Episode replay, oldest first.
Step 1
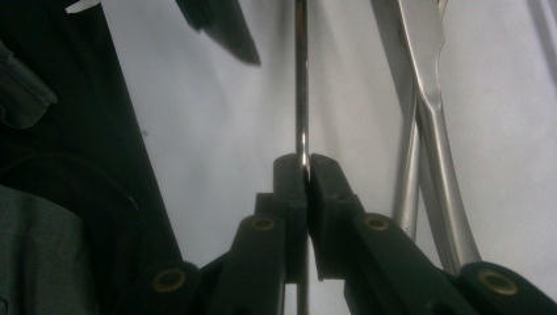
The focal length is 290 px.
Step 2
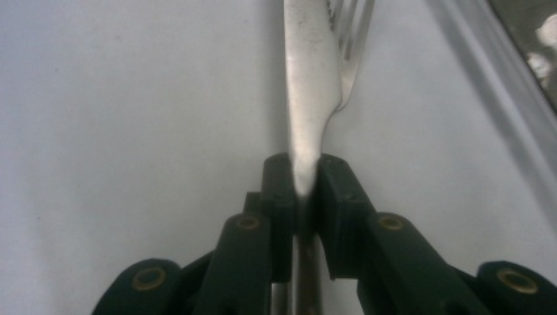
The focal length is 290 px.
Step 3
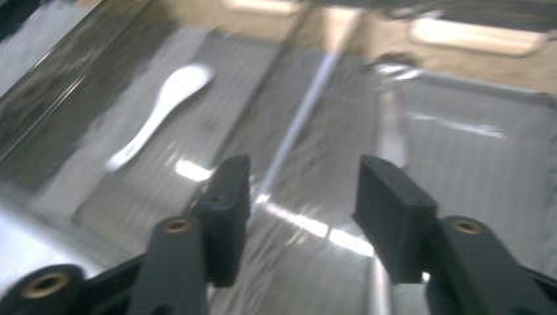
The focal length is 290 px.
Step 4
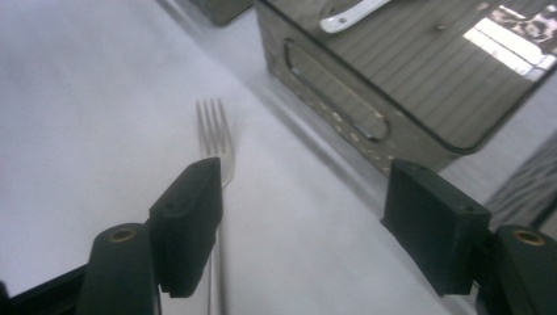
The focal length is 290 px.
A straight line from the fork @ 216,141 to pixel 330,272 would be 12.4 centimeters long.
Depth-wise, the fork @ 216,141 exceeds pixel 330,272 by 3.8 centimeters.
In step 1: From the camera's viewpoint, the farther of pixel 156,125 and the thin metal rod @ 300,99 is pixel 156,125.
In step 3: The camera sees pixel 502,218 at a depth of 18.9 centimeters.
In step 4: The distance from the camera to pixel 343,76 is 14.9 centimeters.
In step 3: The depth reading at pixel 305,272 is 19.6 centimeters.
